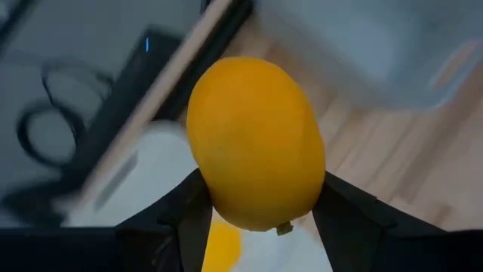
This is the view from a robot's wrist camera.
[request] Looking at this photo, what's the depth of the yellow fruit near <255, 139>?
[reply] 3.3 inches
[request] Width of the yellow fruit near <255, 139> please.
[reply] 1.8 inches
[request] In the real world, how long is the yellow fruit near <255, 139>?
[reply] 2.6 inches
